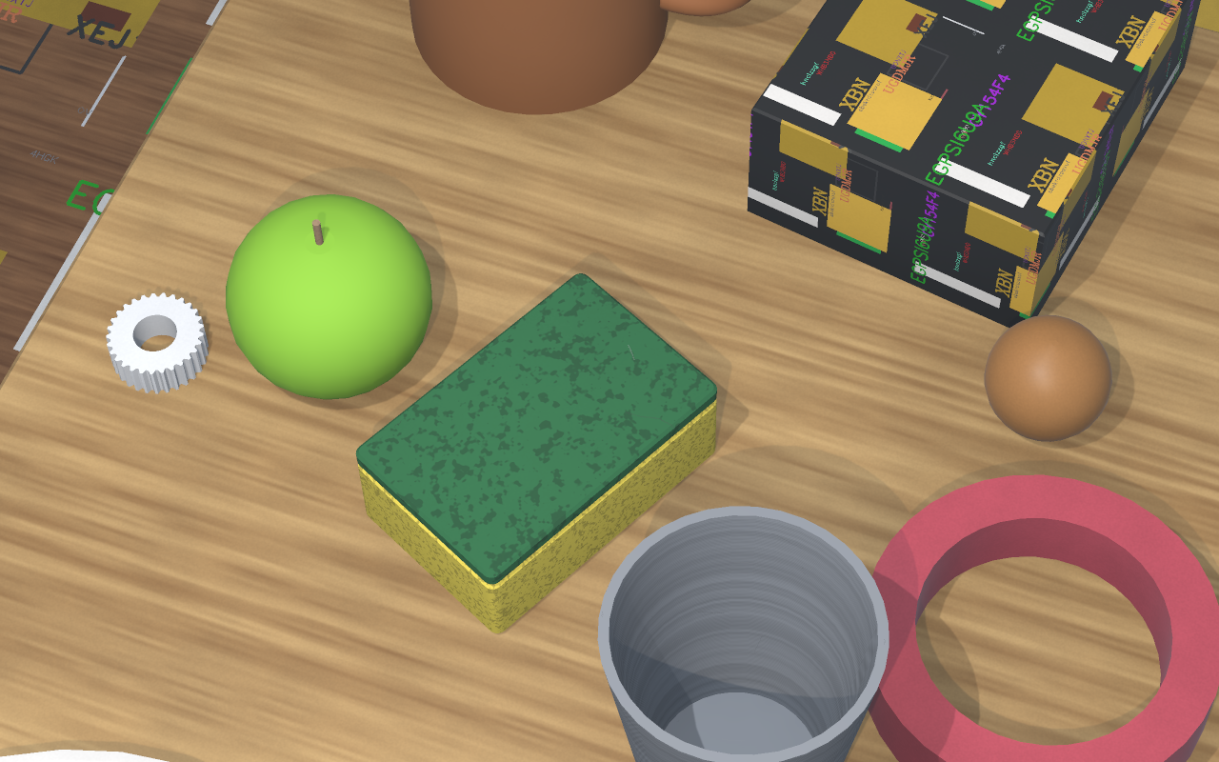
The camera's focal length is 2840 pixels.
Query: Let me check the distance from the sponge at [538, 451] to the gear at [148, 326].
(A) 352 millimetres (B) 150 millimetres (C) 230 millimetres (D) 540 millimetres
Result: B
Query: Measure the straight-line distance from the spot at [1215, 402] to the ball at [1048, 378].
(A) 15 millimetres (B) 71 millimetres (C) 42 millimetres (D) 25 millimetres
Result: B
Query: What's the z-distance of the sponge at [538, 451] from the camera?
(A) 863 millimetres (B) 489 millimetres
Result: A
